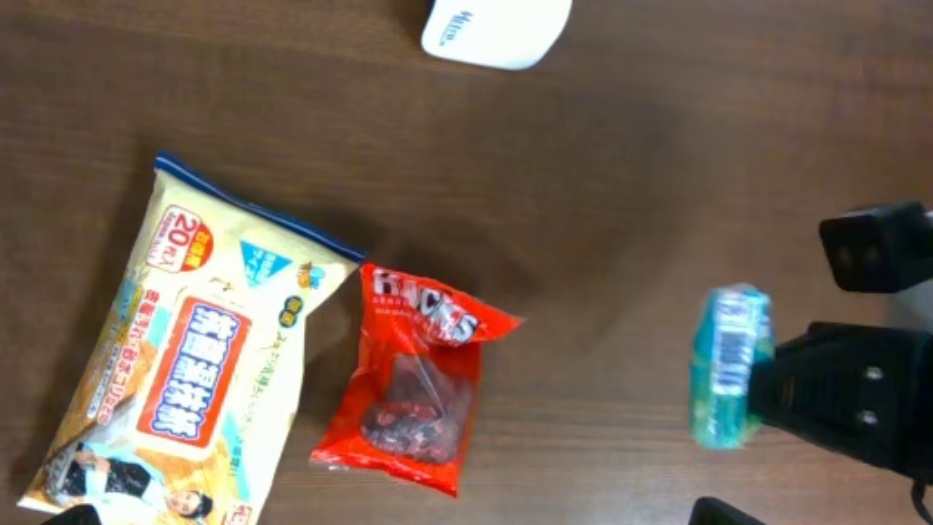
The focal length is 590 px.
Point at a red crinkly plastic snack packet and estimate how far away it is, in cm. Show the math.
Pixel: (401, 426)
Opposite edges: (392, 475), (443, 285)
Size in the image = √((443 - 392)² + (475 - 285)²) = 197 px
True size ≈ 12.4 cm
Distance = focal length · true size / size in the image = 590 · 12.4 / 197 = 37.1 cm
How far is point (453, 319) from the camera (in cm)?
38.2
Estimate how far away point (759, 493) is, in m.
0.484
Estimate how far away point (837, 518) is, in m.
0.504
